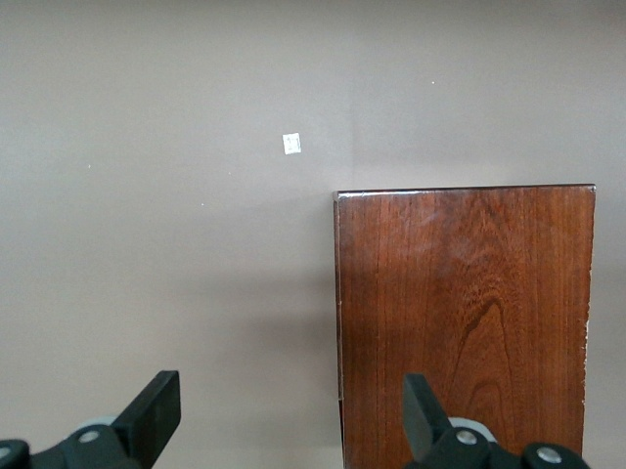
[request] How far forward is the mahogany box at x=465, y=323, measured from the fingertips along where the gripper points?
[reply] 22.1 cm.
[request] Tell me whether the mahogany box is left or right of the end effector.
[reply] Right.
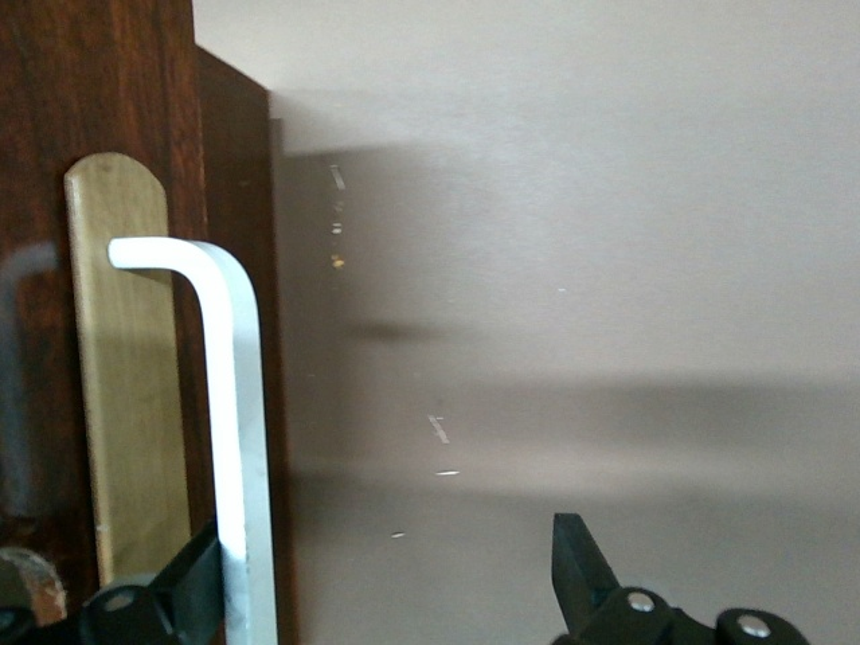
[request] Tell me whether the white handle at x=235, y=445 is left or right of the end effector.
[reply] Left.
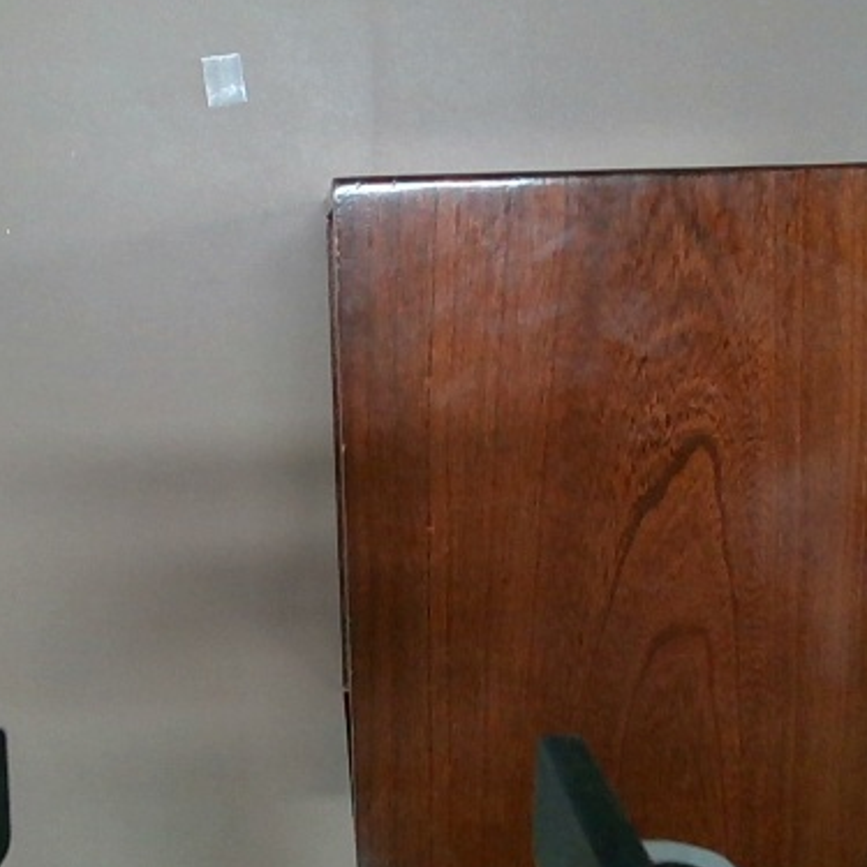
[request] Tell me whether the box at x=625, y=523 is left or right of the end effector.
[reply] Right.
